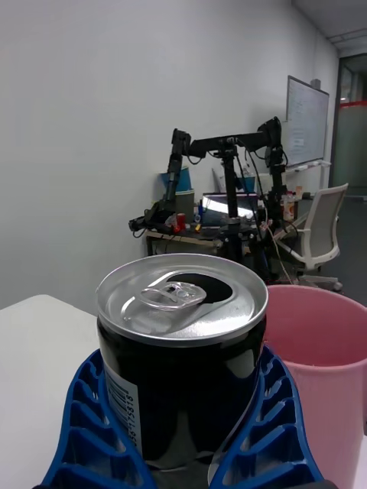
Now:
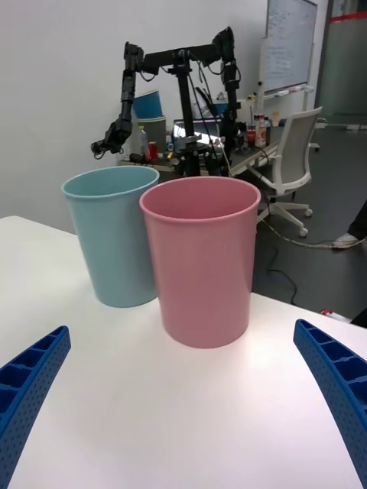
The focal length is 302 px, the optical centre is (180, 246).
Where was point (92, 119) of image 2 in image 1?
[124, 191]
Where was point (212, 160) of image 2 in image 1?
[256, 241]
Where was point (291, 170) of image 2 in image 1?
[319, 243]
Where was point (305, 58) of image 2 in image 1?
[321, 137]
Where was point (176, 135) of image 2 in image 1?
[204, 207]
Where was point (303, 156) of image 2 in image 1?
[330, 229]
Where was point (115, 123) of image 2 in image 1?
[158, 203]
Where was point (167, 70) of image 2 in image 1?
[212, 154]
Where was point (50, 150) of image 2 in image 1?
[81, 220]
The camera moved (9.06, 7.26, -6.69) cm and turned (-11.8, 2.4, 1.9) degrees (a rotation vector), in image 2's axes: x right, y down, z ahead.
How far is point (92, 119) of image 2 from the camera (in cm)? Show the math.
Same point in image 1: (124, 191)
Lens distortion: small
Without the rotation = (124, 191) rotated by (11.8, -2.4, -1.9) degrees = (104, 125)
Parallax in x = 104 − 92 = 12 px
Pixels from centre = 104 − 180 = -76 px
Depth = (focal length × move right − pixels from centre × move ahead) ÷ parallax = (302 × 9.06 − (-76) × (-6.69)) ÷ 12 = (2736.12 − 508.44) ÷ 12 = 2227.68 ÷ 12 = 185.6 cm
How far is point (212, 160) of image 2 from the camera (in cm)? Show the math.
Same point in image 1: (256, 241)
Lens distortion: small
Without the rotation = (256, 241) rotated by (11.8, -2.4, -1.9) degrees = (243, 176)
Parallax in x = 243 − 212 = 31 px
Pixels from centre = 243 − 180 = 63 px
Depth = (focal length × move right − pixels from centre × move ahead) ÷ parallax = (302 × 9.06 − 63 × (-6.69)) ÷ 31 = (2736.12 − (-421.47)) ÷ 31 = 3157.59 ÷ 31 = 101.9 cm
